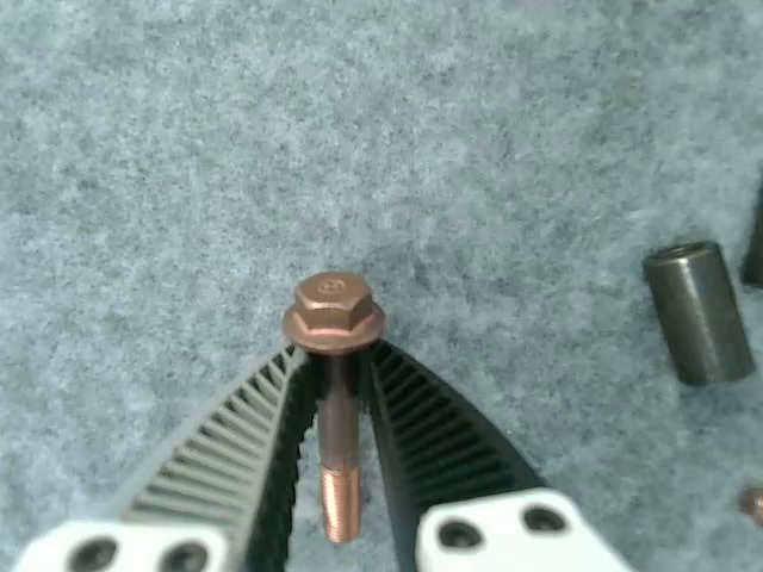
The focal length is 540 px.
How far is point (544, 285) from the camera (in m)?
0.151
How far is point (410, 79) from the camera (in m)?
0.147
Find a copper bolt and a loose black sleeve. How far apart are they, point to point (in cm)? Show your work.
Copper bolt: pixel (336, 316), depth ≈ 11.2 cm
Loose black sleeve: pixel (699, 312), depth ≈ 13.6 cm
Offset across the image ≈ 8.9 cm
Depth offset = 13.6 − 11.2 = 2.4 cm
Straight-line distance = √(offset across the image² + depth offset²) = √(8.9² + 2.4²) = 9.2 cm
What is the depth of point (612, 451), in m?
0.155
